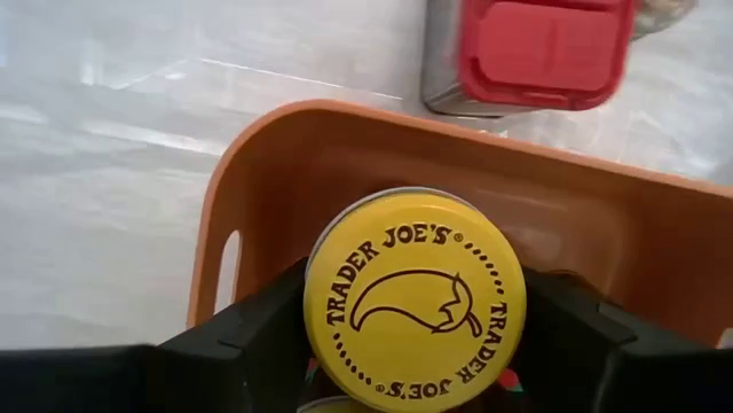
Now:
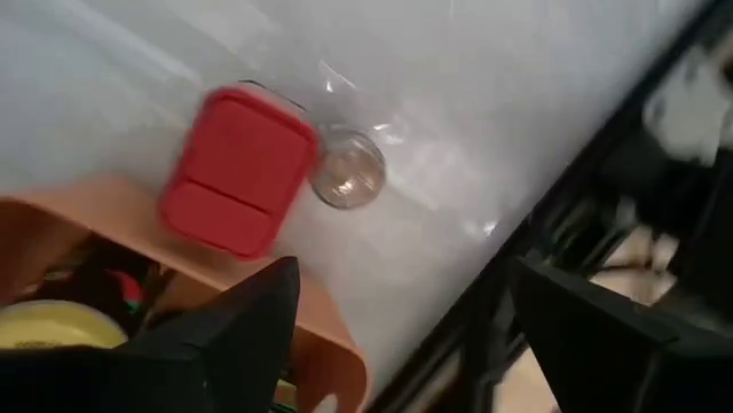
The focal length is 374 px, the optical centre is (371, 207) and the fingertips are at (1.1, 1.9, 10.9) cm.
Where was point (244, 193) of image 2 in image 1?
out of view
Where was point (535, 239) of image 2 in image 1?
out of view
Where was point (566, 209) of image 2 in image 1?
out of view
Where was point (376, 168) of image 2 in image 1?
out of view
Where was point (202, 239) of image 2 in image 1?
[531, 86]
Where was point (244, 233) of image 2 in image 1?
[585, 56]
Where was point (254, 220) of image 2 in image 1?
[596, 29]
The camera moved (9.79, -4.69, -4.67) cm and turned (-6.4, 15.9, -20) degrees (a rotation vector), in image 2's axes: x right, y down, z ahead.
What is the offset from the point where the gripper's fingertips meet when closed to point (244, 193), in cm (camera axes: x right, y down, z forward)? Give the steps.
Match in image 1: out of view, so can't triangulate
Depth ≈ 15.4 cm
Right of the camera = (x − centre x) × depth / focal length = (244 − 371) × 15.4 / 374 = -5.2 cm
Down from the camera = (y − centre y) × depth / focal length = (193 − 207) × 15.4 / 374 = -0.6 cm
From the fingertips = (right, down, depth) − fingertips = (-5.2, -0.6, 15.4) − (1.1, 1.9, 10.9) = (-6.3, -2.5, 4.5) cm
Would closing now pinch that exact spot? no
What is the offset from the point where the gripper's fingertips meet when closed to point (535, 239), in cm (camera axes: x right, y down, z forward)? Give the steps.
Match in image 1: out of view, so can't triangulate
Depth ≈ 27.1 cm
Right of the camera = (x − centre x) × depth / focal length = (535 − 371) × 27.1 / 374 = 11.9 cm
Down from the camera = (y − centre y) × depth / focal length = (239 − 207) × 27.1 / 374 = 2.3 cm
From the fingertips = (right, down, depth) − fingertips = (11.9, 2.3, 27.1) − (1.1, 1.9, 10.9) = (10.8, 0.4, 16.2) cm
Would closing now pinch that exact spot? no
